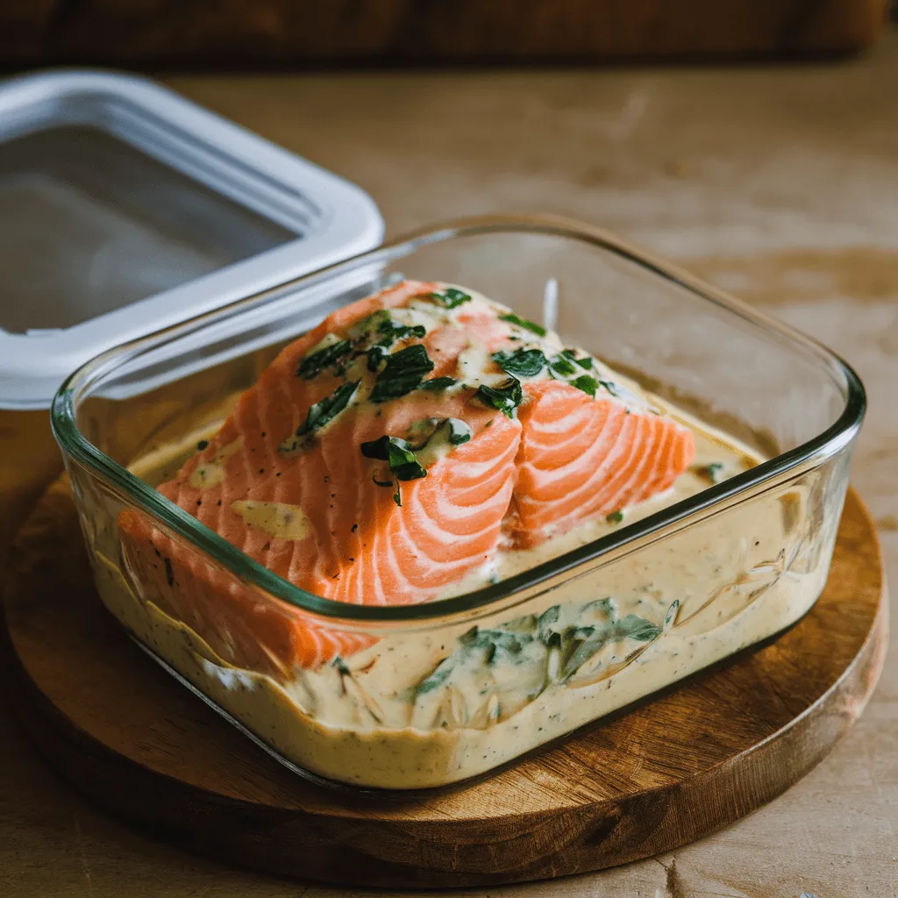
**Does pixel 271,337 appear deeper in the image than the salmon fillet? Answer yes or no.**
yes

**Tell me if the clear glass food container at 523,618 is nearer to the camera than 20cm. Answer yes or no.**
no

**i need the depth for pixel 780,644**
49.2cm

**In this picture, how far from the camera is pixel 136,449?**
53.6cm

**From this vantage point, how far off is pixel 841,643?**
49.2cm

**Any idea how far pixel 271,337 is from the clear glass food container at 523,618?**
14.7cm

